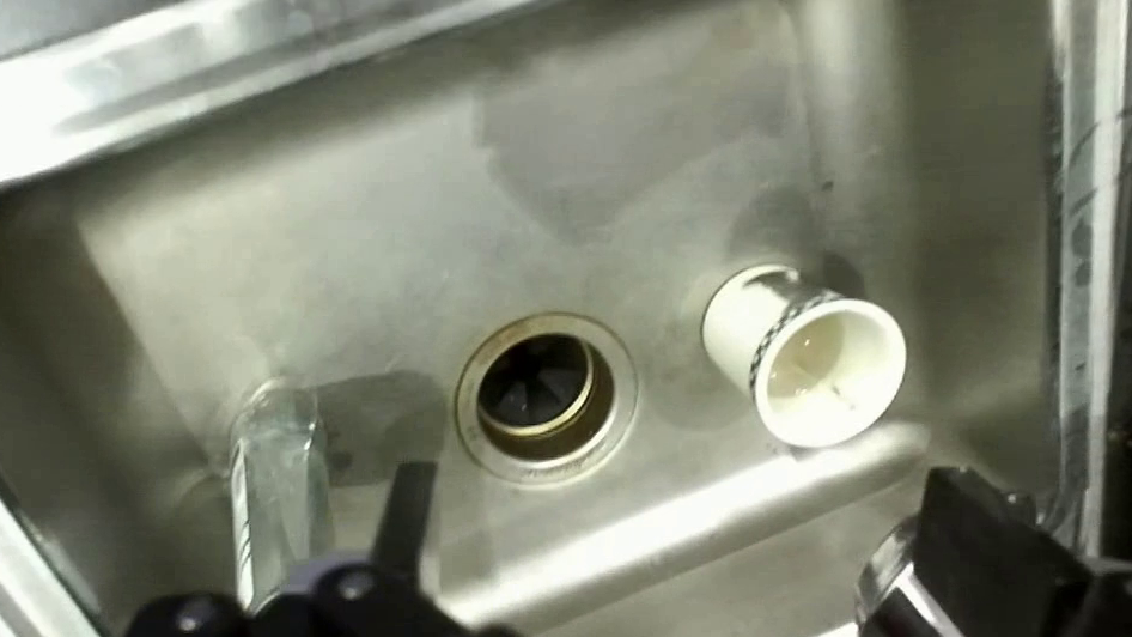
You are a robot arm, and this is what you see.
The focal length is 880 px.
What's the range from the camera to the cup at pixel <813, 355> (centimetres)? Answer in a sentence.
The camera sees the cup at pixel <813, 355> at a depth of 49.1 cm.

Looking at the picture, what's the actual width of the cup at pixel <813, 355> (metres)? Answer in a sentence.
The cup at pixel <813, 355> is roughly 0.115 m across.

